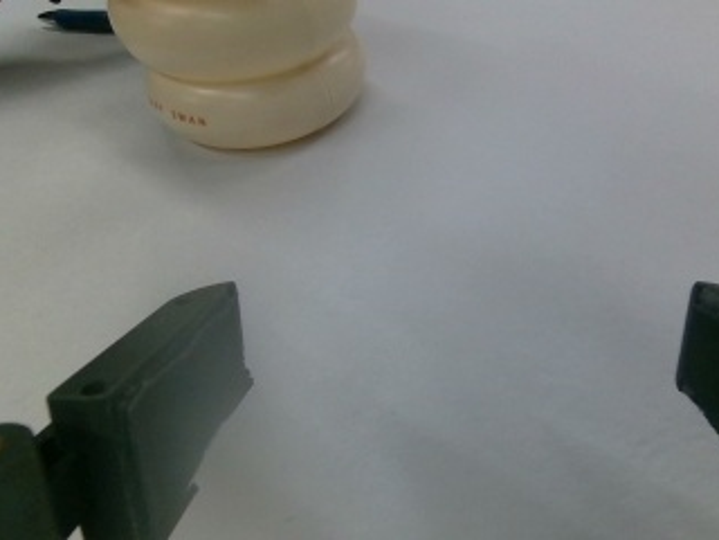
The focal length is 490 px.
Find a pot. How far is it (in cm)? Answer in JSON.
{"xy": [246, 68], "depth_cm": 18.8}
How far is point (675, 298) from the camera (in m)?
0.155
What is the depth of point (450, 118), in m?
0.232
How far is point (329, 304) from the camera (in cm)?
16.0
